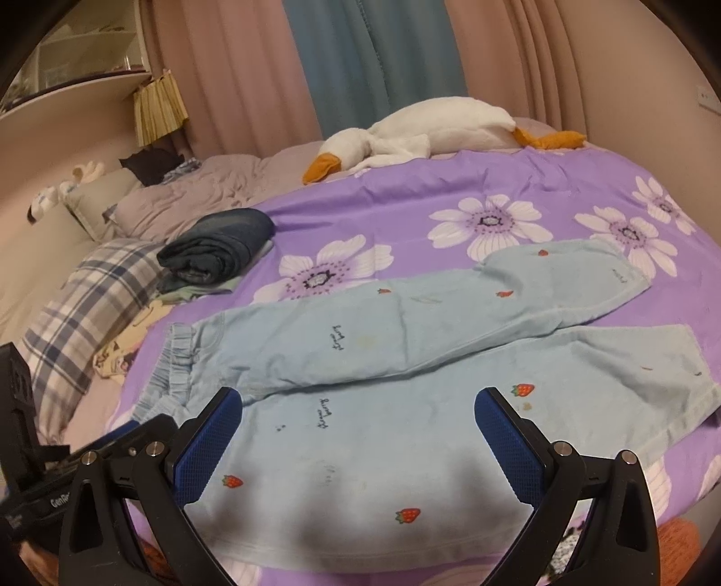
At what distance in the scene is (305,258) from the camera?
0.504 metres

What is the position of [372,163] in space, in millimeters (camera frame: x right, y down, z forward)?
(33, -367, 632)

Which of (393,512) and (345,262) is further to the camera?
(345,262)

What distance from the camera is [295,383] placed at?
0.838 feet

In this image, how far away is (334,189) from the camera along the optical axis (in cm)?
59.5

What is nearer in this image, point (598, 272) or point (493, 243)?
point (598, 272)

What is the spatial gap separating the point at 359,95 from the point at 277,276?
1.121 metres

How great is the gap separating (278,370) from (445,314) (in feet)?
0.566

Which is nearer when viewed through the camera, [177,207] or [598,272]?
[598,272]

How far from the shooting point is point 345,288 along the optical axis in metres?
0.391

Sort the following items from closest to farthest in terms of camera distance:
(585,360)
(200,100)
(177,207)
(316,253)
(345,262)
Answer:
1. (585,360)
2. (345,262)
3. (316,253)
4. (177,207)
5. (200,100)

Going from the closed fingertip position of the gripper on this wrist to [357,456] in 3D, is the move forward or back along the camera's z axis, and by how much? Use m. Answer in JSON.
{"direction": "forward", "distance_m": 0.074}

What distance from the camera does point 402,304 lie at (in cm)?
29.6

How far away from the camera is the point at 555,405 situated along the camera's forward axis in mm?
182

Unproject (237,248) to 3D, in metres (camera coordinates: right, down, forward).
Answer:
(-0.228, -0.114, 0.474)

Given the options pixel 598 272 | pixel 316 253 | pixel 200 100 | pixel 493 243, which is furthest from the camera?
pixel 200 100

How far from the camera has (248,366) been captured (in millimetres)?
266

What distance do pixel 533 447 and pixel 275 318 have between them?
341 mm

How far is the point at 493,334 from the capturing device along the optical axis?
0.769 feet

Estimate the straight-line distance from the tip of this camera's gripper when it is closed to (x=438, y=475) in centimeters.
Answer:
11.2

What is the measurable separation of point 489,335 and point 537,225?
30.7 centimetres

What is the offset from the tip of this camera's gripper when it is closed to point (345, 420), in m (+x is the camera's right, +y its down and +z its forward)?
(-0.014, 0.061, 0.104)

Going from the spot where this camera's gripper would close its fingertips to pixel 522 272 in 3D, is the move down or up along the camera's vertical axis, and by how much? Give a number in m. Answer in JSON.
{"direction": "up", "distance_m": 0.078}

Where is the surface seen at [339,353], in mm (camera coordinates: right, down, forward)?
(-20, 41, 259)

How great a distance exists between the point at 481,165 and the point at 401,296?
1.465 feet

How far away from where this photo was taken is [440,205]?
1.748 ft

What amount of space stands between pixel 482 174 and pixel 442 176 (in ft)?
0.312
